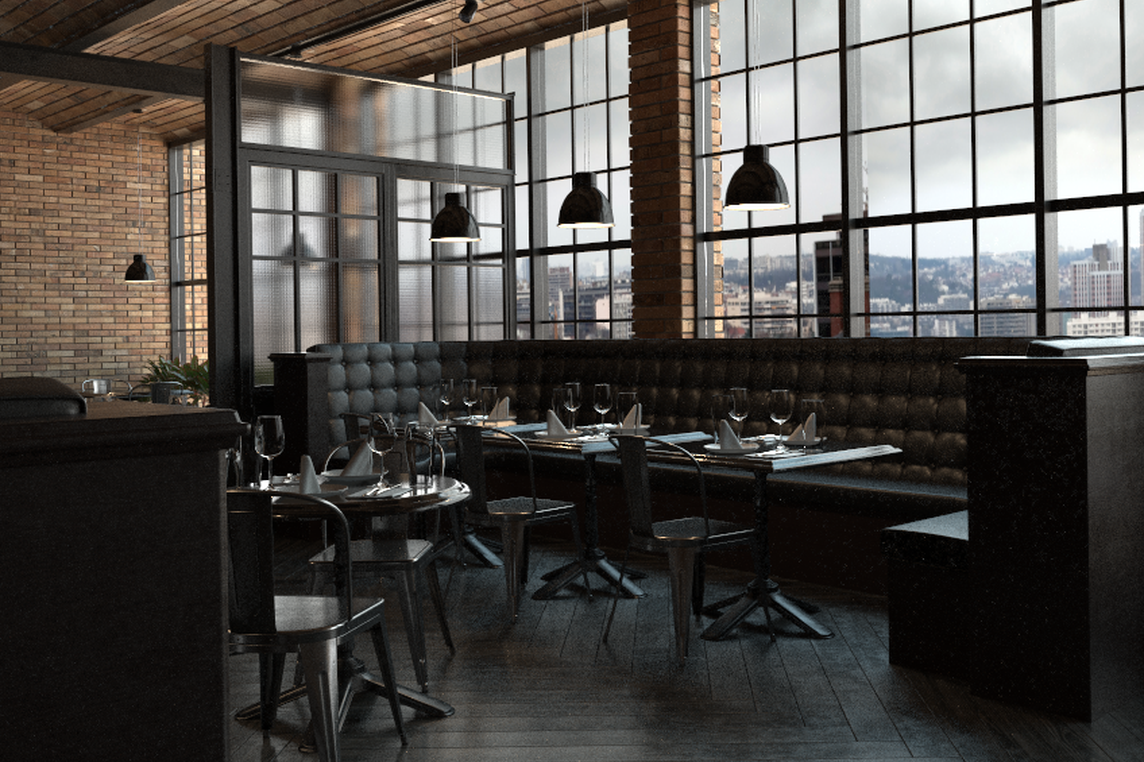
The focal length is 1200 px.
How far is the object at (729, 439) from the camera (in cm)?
495.6
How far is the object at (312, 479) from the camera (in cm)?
378.2
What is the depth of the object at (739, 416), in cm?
523.1
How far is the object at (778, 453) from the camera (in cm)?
476.6
